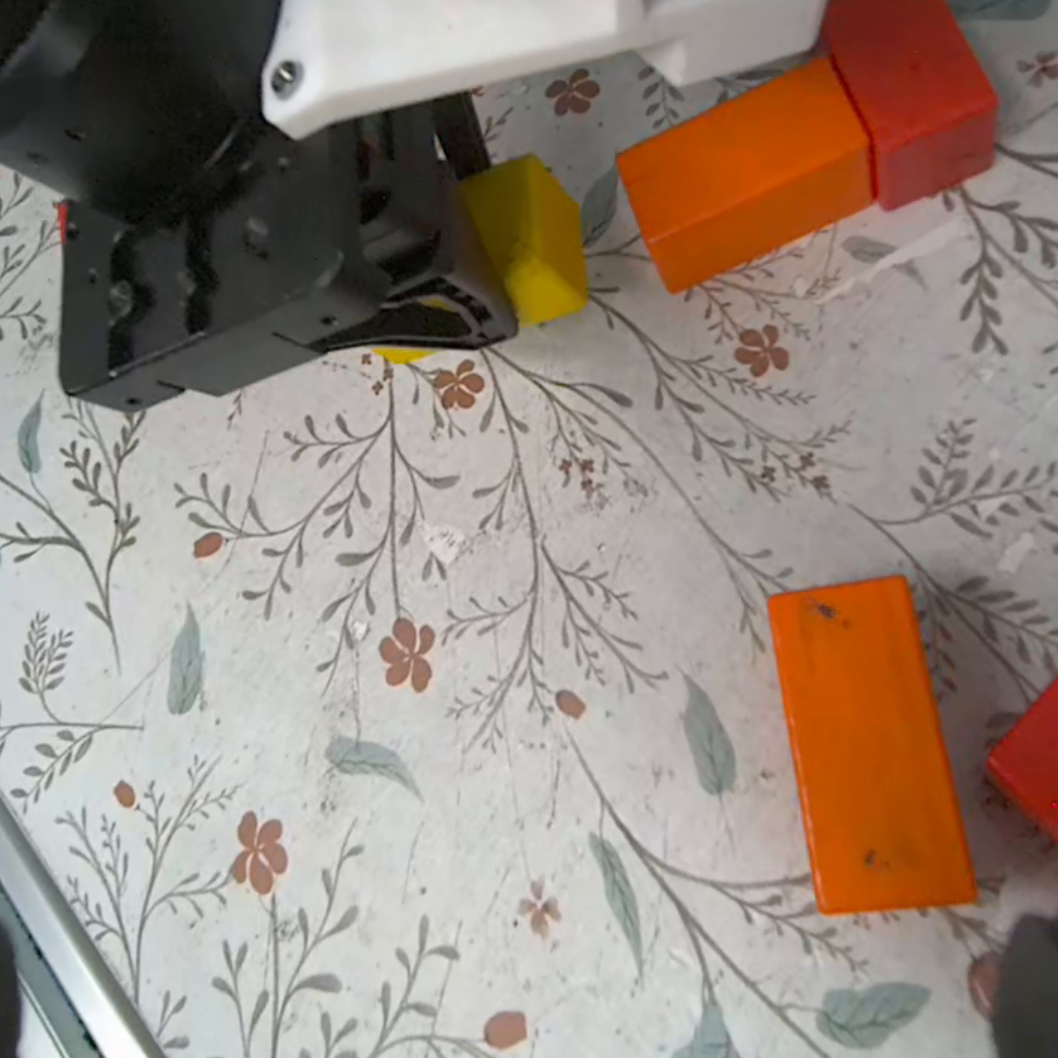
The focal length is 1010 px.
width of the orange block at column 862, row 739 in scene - 3 cm
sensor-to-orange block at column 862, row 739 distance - 20 cm
